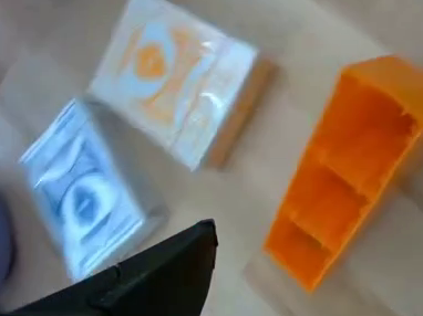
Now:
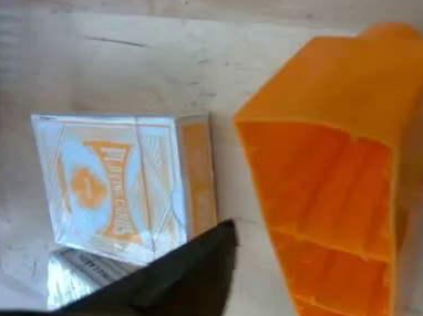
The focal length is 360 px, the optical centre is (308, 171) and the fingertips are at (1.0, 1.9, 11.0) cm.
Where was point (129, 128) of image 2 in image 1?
[216, 39]
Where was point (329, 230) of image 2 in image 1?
[346, 164]
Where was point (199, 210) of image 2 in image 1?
[233, 123]
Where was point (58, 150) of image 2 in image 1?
[144, 21]
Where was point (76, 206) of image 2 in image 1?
[131, 69]
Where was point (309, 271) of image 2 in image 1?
[309, 191]
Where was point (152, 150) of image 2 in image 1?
[225, 64]
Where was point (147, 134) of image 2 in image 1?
[229, 51]
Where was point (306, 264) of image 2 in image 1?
[310, 185]
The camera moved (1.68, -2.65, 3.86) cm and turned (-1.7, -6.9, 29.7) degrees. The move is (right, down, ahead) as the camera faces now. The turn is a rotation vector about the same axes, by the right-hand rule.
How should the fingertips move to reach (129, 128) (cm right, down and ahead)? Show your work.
Same point in image 1: (216, 39)
Lens distortion: small
Without the rotation = (216, 39) rotated by (1.7, 6.9, -29.7) degrees = (204, 83)
Parallax in x = 204 - 129 = 75 px
Pixels from centre = 204 - 308 = -104 px
Depth = (focal length × move right - pixels from centre × move ahead) / parallax = (360 × 1.68 - (-104) × 3.86) / 75 = (604.8 - (-401.44)) / 75 = 1006.24 / 75 = 13.4 cm
Right of the camera = (x - centre x) × depth / focal length = (129 - 308) × 13.4 / 360 = -6.7 cm
Down from the camera = (y - centre y) × depth / focal length = (128 - 171) × 13.4 / 360 = -1.6 cm
Offset = (right, down, depth) - fingertips = (-6.7, -1.6, 13.4) - (1.0, 1.9, 11.0) = (-7.7, -3.5, 2.4) cm
Between the fingers? no
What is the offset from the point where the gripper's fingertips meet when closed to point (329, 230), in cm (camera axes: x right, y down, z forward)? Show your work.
Same point in image 1: (346, 164)
Lens distortion: small
Without the rotation = (346, 164) rotated by (1.7, 6.9, -29.7) degrees = (377, 124)
Parallax in y = 124 - 230 = -106 px
Pixels from centre = 124 - 171 = -47 px
Depth = (focal length × move down - pixels from centre × move ahead) / parallax = (360 × (-2.65) - (-47) × 3.86) / (-106) = (-954 - (-181.42)) / (-106) = -772.58 / (-106) = 7.3 cm
Right of the camera = (x - centre x) × depth / focal length = (329 - 308) × 7.3 / 360 = 0.4 cm
Down from the camera = (y - centre y) × depth / focal length = (230 - 171) × 7.3 / 360 = 1.2 cm
Offset = (right, down, depth) - fingertips = (0.4, 1.2, 7.3) - (1.0, 1.9, 11.0) = (-0.6, -0.7, -3.7) cm
Between the fingers? no
